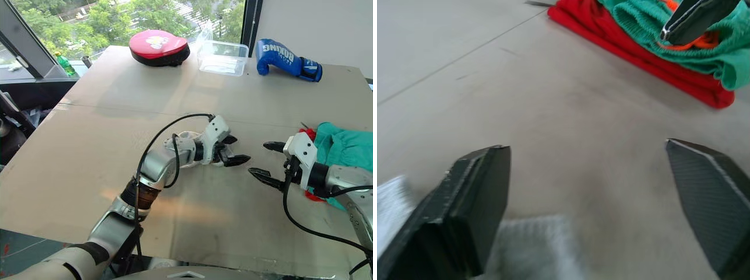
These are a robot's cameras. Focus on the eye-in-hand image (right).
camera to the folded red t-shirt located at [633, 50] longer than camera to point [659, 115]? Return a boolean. true
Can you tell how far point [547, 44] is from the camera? 23.3 cm
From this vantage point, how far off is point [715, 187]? 6.7 cm
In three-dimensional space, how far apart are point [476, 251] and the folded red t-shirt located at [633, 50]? 25.3 cm
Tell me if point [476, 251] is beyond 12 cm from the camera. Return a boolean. false
